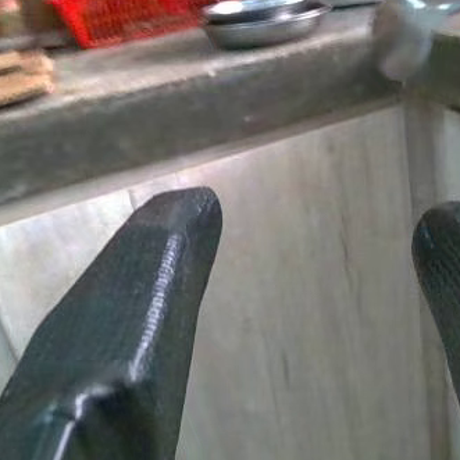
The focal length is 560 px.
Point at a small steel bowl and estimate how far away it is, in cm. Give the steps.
Pixel: (285, 28)
Edges: (212, 38), (322, 20)
Apparent size = √((322 - 212)² + (38 - 20)²) = 111 px
Real size ≈ 12.6 cm
Depth = focal length · real size / apparent size = 560 · 12.6 / 111 = 63.6 cm
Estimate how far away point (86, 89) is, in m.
0.575
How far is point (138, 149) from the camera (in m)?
0.552
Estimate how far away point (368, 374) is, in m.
0.767
